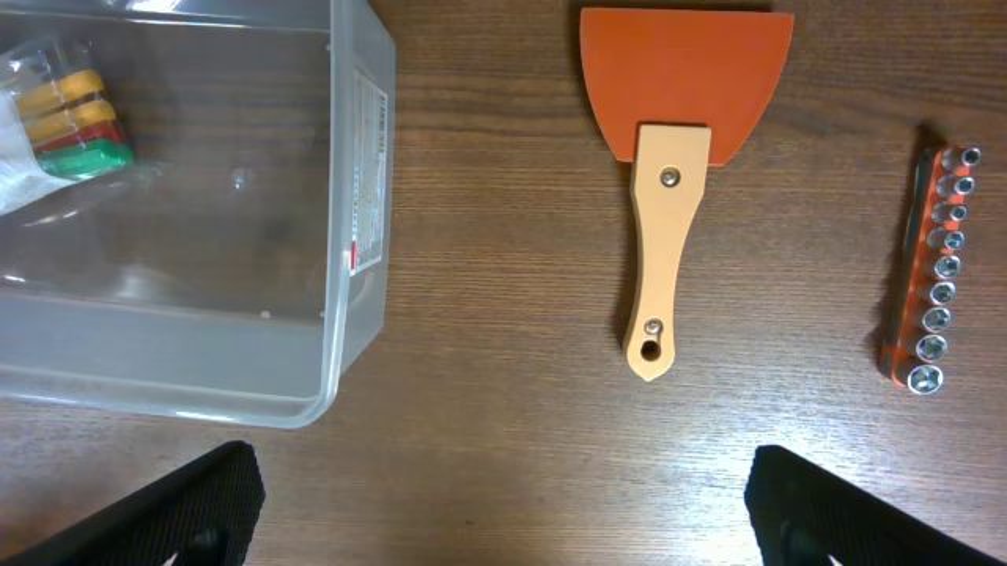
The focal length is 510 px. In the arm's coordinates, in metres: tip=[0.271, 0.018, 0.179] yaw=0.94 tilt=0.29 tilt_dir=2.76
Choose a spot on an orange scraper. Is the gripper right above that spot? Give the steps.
Orange scraper: pixel (683, 65)
Where the gripper would land: (526, 294)
Error right in the image ≈ 0.075 m
Error up in the image ≈ 0.116 m
Image right, in the arm's axes = (cos(yaw), sin(yaw)) = (cos(0.94), sin(0.94)) = (0.590, 0.808)
Image up, in the arm's axes = (-sin(yaw), cos(yaw)) = (-0.808, 0.590)
Move = error right × image right + error up × image up = 0.075 × (0.590, 0.808) + 0.116 × (-0.808, 0.590) = (-0.049, 0.129) m
New position = tip + move = (0.271, 0.018) + (-0.049, 0.129) = (0.222, 0.147) m
Distance to move = √((-0.049)² + 0.129²) = 0.138 m
Lined up (within 0.02 m)? 0.138 ≥ 0.02, so no
